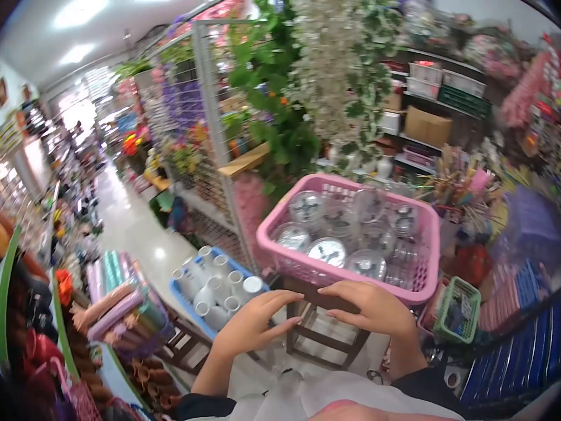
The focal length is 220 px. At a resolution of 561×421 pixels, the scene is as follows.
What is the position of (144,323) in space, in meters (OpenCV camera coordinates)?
(-0.475, 0.394, 0.562)

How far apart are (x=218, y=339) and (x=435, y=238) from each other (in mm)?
501

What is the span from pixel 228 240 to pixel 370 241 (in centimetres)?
114.4

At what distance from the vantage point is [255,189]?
0.97m

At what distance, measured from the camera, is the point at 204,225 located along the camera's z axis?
5.340ft

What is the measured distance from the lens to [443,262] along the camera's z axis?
4.478ft

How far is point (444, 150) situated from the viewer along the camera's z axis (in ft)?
3.79

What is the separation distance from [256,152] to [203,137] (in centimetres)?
26.5

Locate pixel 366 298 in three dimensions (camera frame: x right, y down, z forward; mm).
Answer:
(124, 129, 275)

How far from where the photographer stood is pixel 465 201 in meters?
0.95

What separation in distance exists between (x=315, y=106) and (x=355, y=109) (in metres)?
0.15

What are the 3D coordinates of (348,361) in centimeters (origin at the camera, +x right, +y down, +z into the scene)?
(33.5, 75.8, 84.6)

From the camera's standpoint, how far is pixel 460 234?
1372 millimetres

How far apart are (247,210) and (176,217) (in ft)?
2.89

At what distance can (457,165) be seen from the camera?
1.12 meters

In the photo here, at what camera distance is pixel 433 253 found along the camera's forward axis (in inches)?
15.21

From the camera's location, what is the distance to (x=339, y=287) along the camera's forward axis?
1.015 ft
